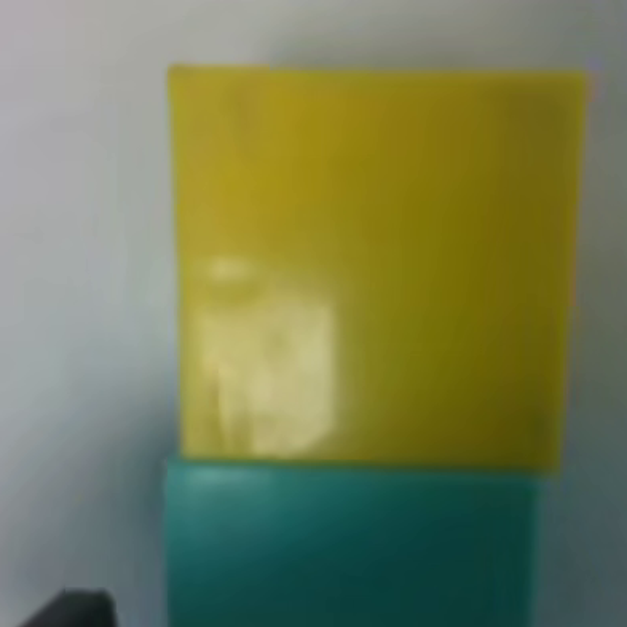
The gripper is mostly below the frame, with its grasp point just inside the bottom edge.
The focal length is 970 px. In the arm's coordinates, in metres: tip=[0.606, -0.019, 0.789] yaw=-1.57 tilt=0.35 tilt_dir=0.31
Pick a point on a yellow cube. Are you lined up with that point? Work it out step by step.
Yellow cube: at (380, 265)
Going straight down, the gripper lands at: (395, 626)
Offset right in the picture: about -0.001 m
Offset up in the picture: about 0.043 m
Picture right, in the arm's axes = (cos(yaw), sin(yaw)) = (cos(-1.57), sin(-1.57)) = (0.001, -1.000)
Picture up, in the arm's axes = (-sin(yaw), cos(yaw)) = (1.000, 0.001)
Move = offset right * picture right + offset up * picture up = -0.001 * (0.001, -1.000) + 0.043 * (1.000, 0.001) = (0.043, 0.001) m
Goal = tip + move = (0.606, -0.019) + (0.043, 0.001) = (0.649, -0.018) m
Distance to move = sqrt(0.043^2 + 0.001^2) = 0.043 m
Lined up (within 0.02 m)? 0.043 >= 0.02, so no
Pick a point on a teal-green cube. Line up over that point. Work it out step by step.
Teal-green cube: at (348, 616)
Going straight down, the gripper lands at: (395, 626)
Offset right in the picture: about -0.004 m
Offset up in the picture: about 0.005 m
Picture right, in the arm's axes = (cos(yaw), sin(yaw)) = (cos(-1.57), sin(-1.57)) = (0.001, -1.000)
Picture up, in the arm's axes = (-sin(yaw), cos(yaw)) = (1.000, 0.001)
Move = offset right * picture right + offset up * picture up = -0.004 * (0.001, -1.000) + 0.005 * (1.000, 0.001) = (0.005, 0.004) m
Goal = tip + move = (0.606, -0.019) + (0.005, 0.004) = (0.611, -0.015) m
Distance to move = sqrt(0.005^2 + 0.004^2) = 0.006 m
Lined up already (within 0.02 m)? 0.006 < 0.02, so yes
